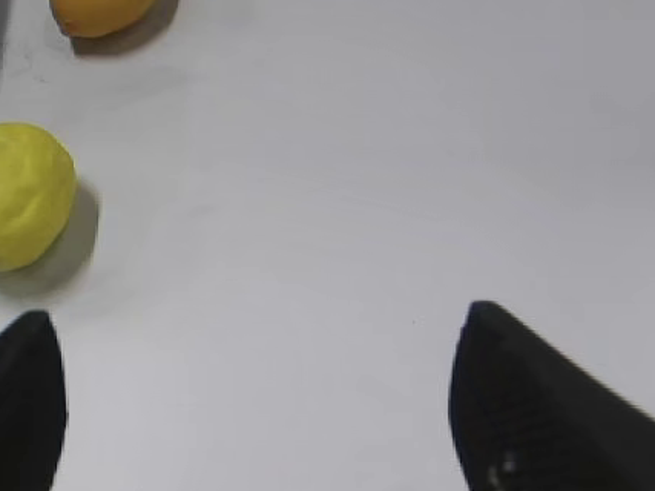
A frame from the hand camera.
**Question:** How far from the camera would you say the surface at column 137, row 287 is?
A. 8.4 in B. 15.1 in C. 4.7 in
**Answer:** B

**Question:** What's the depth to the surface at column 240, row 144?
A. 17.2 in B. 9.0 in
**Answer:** A

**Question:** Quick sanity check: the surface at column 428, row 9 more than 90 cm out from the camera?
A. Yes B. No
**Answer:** B

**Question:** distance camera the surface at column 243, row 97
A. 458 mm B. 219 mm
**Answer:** A

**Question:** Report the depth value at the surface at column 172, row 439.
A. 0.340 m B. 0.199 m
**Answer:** A

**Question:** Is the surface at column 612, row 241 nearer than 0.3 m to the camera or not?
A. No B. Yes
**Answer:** A

